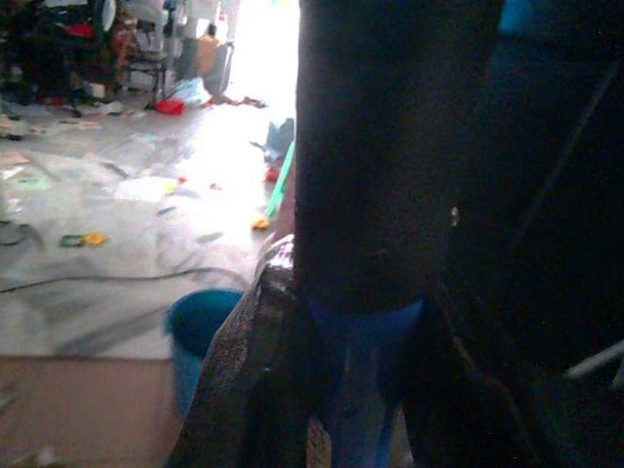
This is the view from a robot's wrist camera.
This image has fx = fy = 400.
Has the blue handle located at 360,391 got more than 5 cm of space between it and the camera? True or false?
Answer:
True.
Which sits closer to the camera, point 89,355 or point 359,315, in this frame?
Answer:
point 359,315
Is point 218,344 in excess of 20 cm from the lens? True or false?
Answer:
False.
